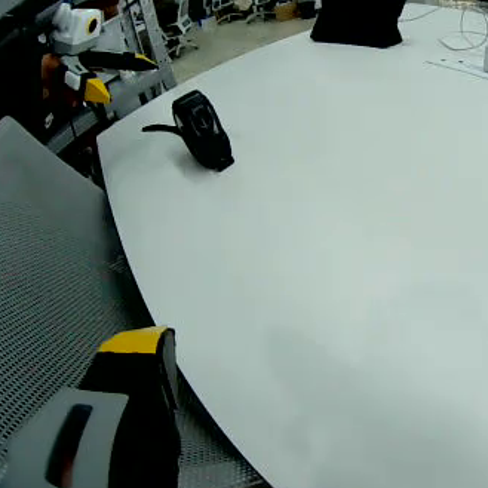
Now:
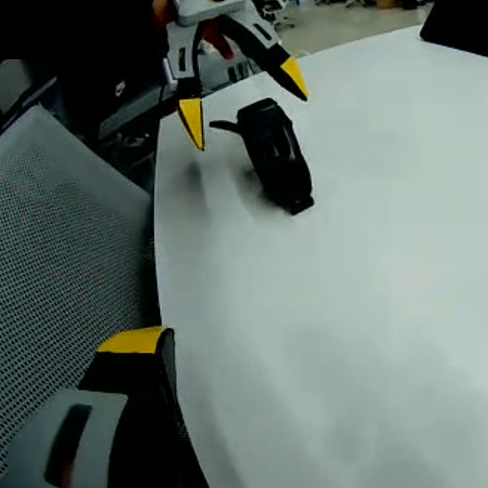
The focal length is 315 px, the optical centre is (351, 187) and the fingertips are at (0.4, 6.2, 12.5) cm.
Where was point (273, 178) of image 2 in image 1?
[202, 149]
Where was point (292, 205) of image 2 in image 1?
[218, 164]
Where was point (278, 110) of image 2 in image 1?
[202, 97]
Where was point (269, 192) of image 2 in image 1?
[199, 158]
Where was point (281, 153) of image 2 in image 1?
[207, 125]
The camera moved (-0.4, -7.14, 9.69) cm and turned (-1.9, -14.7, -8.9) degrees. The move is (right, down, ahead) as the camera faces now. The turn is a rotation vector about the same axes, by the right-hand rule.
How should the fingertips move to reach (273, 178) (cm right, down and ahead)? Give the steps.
Same point in image 1: (202, 149)
Lens distortion: too large to triangulate
Depth by eye: about 27.4 cm
Right of the camera = (x - centre x) * depth / focal length = (273 - 351) * 27.4 / 315 = -6.8 cm
Down from the camera = (y - centre y) * depth / focal length = (178 - 187) * 27.4 / 315 = -0.8 cm
From the fingertips = (right, down, depth) - fingertips = (-6.8, -0.8, 27.4) - (0.4, 6.2, 12.5) = (-7.2, -7.0, 14.9) cm
Would the fingertips close on that exact spot? no
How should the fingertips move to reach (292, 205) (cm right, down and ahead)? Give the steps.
Same point in image 1: (218, 164)
Lens distortion: small
With the camera's turn undone = (218, 164) rotated by (1.9, 14.7, 8.9) degrees = (311, 142)
Disparity in y = 142 - 205 = -63 px
Pixels from centre = 142 - 187 = -45 px
Depth = (focal length * move down - pixels from centre * move ahead) / disparity = (315 * (-7.14) - (-45) * 9.69) / (-63) = (-2249.1 - (-436.05)) / (-63) = -1813.05 / (-63) = 28.8 cm
Right of the camera = (x - centre x) * depth / focal length = (292 - 351) * 28.8 / 315 = -5.4 cm
Down from the camera = (y - centre y) * depth / focal length = (205 - 187) * 28.8 / 315 = 1.6 cm
From the fingertips = (right, down, depth) - fingertips = (-5.4, 1.6, 28.8) - (0.4, 6.2, 12.5) = (-5.8, -4.6, 16.3) cm
Would the fingertips close on that exact spot? no
